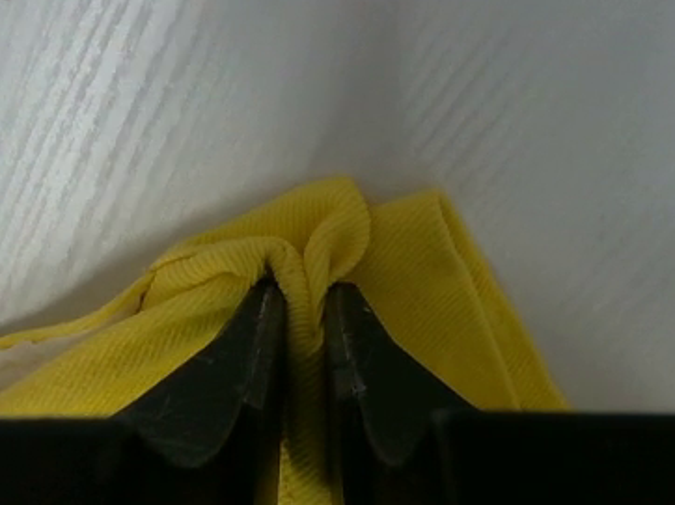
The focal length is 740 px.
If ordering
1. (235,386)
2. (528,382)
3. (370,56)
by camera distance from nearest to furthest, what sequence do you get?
(235,386)
(370,56)
(528,382)

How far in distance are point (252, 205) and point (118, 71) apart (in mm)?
36

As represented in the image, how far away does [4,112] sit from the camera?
0.436 feet

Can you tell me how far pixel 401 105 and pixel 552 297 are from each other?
54 millimetres

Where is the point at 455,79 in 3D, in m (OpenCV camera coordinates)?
(0.022, -0.032, 0.134)

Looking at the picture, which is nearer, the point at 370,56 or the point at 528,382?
the point at 370,56

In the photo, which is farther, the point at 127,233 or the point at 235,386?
the point at 127,233

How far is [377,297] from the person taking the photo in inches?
5.63

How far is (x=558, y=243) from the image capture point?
0.495 feet

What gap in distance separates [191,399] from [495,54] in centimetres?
8.4

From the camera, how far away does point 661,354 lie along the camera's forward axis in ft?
0.542

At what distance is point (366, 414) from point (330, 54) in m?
0.073

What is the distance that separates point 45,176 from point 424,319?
0.078m

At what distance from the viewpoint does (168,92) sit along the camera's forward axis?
0.133m

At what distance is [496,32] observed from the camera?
0.427 feet

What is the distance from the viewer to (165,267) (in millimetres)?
143

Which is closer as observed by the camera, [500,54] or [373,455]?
[373,455]

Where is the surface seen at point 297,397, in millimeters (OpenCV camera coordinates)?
(-7, 25, 132)

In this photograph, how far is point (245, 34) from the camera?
0.421 feet

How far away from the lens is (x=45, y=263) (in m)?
0.148

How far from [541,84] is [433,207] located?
0.099ft

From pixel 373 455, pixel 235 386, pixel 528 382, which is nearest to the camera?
pixel 373 455

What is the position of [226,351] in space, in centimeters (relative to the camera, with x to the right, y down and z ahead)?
(-1.5, 1.4, 10.3)
